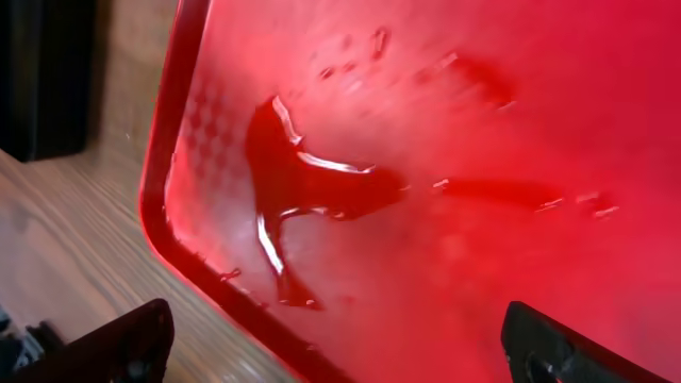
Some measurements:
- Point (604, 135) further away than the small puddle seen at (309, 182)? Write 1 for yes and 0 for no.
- 0
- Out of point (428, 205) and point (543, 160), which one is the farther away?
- point (428, 205)
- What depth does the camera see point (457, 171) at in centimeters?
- 17.6 centimetres
